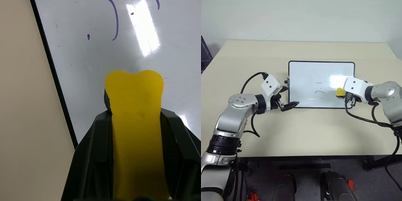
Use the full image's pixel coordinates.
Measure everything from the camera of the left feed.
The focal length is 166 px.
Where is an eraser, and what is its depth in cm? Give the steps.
Position in the image: (137, 126)
Endpoints: (113, 136), (161, 134)
Size in the image = √((161 - 113)² + (136 - 134)²) = 48 px
Actual size ≈ 2.3 cm
Distance from the camera = focal length · actual size / size in the image = 166 · 2.3 / 48 = 8.0 cm
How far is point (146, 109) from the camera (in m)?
0.08
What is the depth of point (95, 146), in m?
0.06
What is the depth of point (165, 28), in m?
0.15
